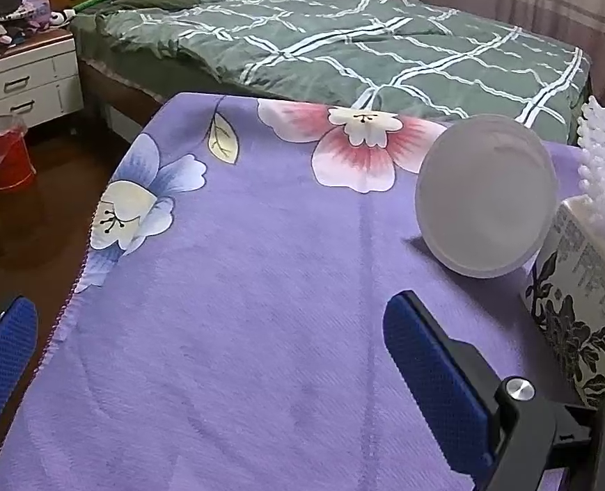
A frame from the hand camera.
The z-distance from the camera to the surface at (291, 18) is 136 cm.
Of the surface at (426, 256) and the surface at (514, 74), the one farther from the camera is the surface at (514, 74).
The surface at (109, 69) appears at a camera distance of 139 cm.
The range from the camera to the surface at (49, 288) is 109 cm.
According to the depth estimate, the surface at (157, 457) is 15 cm from the camera.
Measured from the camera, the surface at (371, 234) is 27 cm away.
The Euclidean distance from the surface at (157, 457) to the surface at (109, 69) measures 159 cm.
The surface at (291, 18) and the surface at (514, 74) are 79 cm apart.
